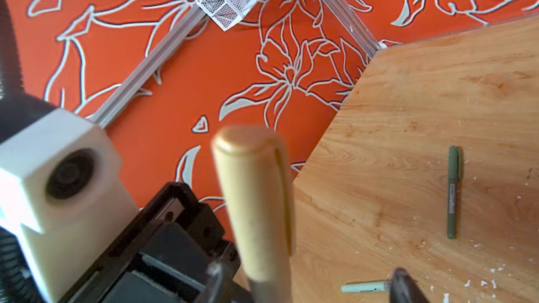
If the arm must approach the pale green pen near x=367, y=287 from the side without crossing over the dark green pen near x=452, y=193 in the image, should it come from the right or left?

Left

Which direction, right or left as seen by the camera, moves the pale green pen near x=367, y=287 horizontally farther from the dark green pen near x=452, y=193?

Left

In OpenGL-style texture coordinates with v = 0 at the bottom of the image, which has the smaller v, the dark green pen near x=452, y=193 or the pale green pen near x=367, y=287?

The pale green pen

